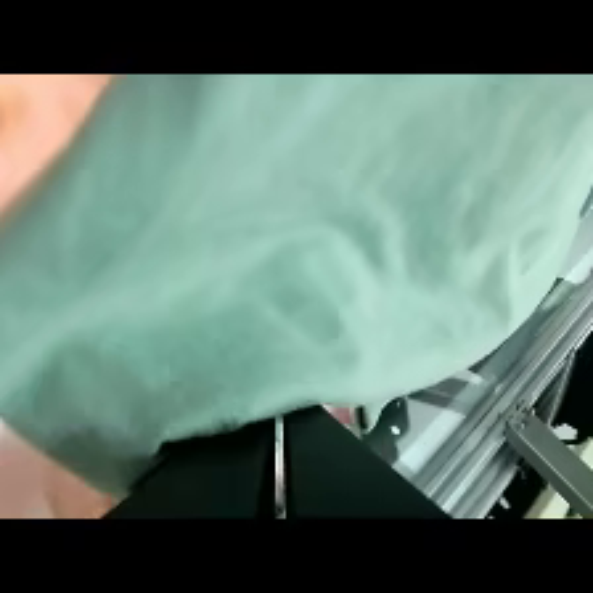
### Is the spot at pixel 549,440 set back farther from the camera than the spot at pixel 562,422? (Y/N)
N

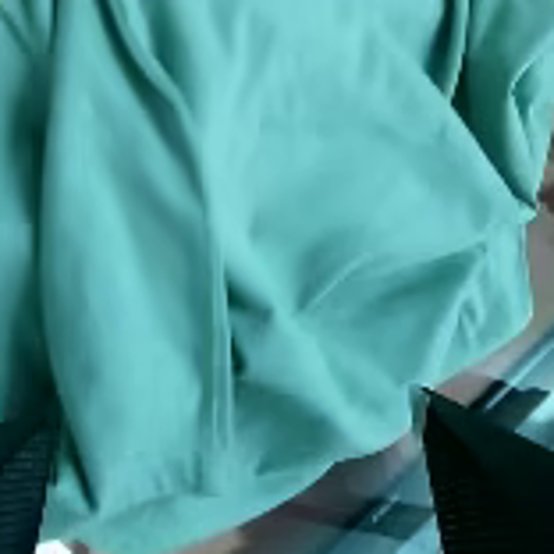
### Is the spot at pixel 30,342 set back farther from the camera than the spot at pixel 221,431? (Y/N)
N

